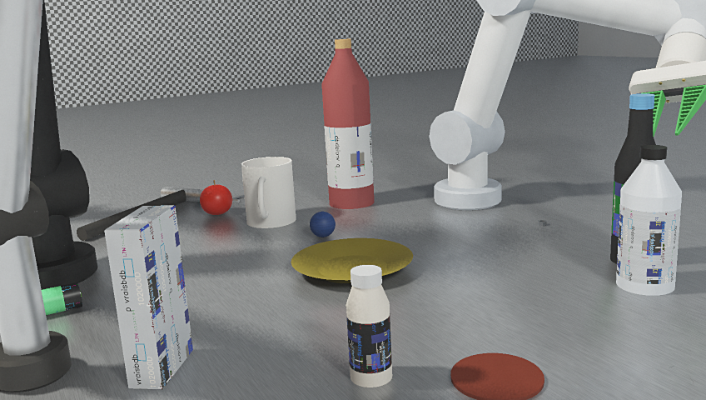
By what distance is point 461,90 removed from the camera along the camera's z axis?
4.010 feet

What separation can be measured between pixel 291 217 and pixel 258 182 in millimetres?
103

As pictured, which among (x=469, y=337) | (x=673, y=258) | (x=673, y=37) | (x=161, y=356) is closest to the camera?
(x=161, y=356)

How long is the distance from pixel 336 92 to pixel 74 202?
0.49m

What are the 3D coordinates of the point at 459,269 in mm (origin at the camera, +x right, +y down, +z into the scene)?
(151, 98, 965)

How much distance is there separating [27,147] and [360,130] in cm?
70.3

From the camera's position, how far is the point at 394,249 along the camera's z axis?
1.02 metres

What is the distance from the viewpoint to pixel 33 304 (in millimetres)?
701

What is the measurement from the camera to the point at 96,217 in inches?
52.63

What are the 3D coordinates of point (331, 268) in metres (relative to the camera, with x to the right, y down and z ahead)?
(-0.030, 0.098, 0.984)

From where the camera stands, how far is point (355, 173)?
1.28 meters

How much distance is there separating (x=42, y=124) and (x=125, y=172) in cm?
81.1

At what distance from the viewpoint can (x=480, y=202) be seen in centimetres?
124.0

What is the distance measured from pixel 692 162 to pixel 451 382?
1.09 m

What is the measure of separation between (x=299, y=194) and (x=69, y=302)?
61.3 centimetres

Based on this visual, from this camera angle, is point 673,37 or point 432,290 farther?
point 673,37

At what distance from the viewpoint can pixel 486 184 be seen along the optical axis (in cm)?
127.9

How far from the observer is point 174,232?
0.72m

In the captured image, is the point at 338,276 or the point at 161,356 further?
the point at 338,276

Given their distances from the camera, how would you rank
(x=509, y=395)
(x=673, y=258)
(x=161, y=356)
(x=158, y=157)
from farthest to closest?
(x=158, y=157), (x=673, y=258), (x=161, y=356), (x=509, y=395)

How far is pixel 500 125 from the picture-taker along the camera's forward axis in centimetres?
126.4

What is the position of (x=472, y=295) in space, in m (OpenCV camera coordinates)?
(0.153, 0.122, 0.876)

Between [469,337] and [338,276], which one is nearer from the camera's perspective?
[469,337]
